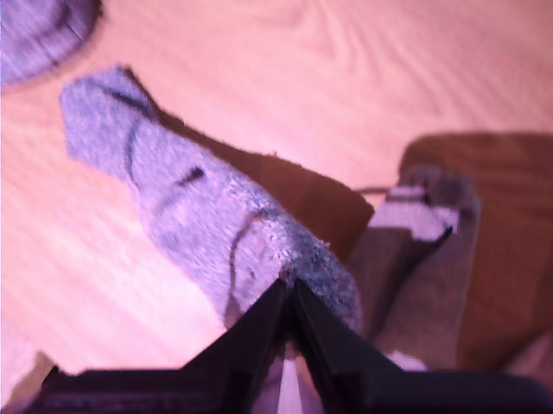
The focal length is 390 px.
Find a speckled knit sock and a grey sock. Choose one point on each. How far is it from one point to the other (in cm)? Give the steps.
Speckled knit sock: at (216, 223), depth ≈ 21.4 cm
Grey sock: at (413, 254), depth ≈ 19.8 cm
Gap across the image ≈ 10.3 cm
Depth gap = 21.4 - 19.8 = 1.6 cm
Total distance = √(gap across the image² + depth gap²) = √(10.3² + 1.6²) = 10.4 cm
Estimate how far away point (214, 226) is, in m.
0.21
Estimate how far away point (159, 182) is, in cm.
22.5
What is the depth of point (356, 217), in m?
0.24
